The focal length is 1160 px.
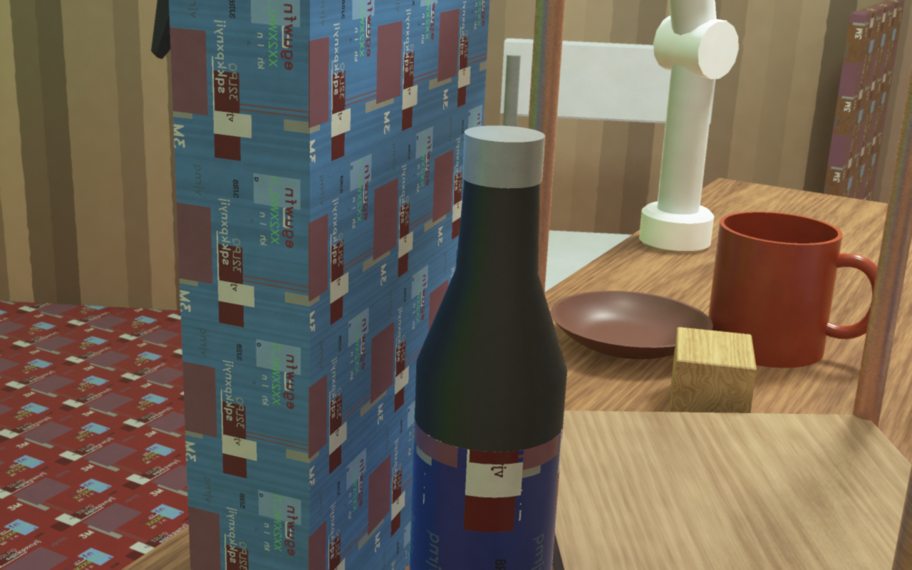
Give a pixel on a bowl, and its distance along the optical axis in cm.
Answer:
(626,322), 89.3 cm

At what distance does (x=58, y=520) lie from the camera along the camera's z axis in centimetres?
212.0

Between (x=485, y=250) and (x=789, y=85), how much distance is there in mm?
2653

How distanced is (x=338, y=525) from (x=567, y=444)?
216 millimetres

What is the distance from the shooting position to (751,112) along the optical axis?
2927 mm

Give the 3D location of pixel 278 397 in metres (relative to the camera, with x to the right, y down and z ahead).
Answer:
(-0.068, 0.043, 0.439)

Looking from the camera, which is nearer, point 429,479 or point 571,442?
point 429,479

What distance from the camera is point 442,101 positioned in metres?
0.514

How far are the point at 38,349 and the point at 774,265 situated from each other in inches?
95.45

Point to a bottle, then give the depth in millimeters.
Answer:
[490,377], 431 millimeters

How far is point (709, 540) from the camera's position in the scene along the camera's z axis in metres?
0.570

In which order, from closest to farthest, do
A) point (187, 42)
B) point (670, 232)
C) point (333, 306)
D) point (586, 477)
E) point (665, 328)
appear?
point (187, 42)
point (333, 306)
point (586, 477)
point (665, 328)
point (670, 232)

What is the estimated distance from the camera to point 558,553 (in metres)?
0.558

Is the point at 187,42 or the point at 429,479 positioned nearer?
the point at 187,42

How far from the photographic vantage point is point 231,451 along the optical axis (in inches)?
17.90

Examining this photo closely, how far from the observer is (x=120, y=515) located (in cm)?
214.6

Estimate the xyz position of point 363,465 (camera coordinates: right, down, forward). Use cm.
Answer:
(-4.0, 7.7, 49.3)

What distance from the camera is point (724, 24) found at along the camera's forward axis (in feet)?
3.373

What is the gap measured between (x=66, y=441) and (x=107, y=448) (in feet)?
0.316
